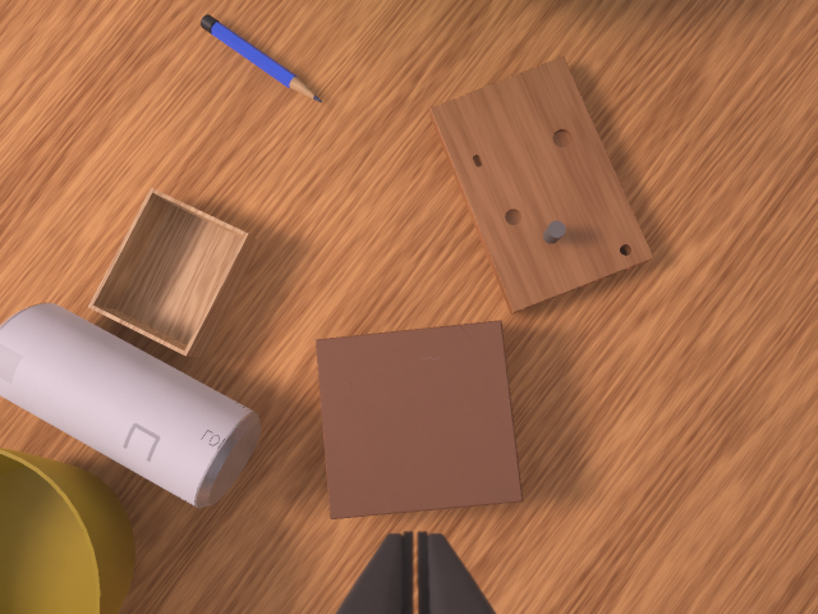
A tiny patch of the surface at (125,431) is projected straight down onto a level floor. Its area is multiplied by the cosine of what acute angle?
9°
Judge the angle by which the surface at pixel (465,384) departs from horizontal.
0°
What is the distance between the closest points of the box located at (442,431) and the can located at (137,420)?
34 mm
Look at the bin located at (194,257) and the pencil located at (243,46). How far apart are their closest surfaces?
89 mm
